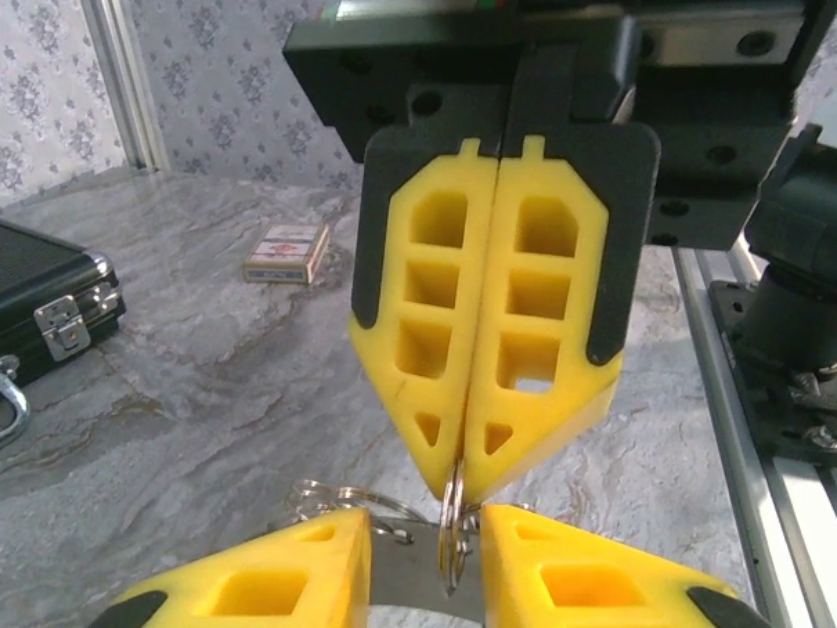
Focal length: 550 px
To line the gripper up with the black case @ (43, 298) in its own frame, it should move 9.5 inches to the left and 2.2 inches down.
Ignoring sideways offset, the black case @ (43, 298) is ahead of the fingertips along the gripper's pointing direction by 9.8 inches.
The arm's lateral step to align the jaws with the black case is 9.5 inches to the left.
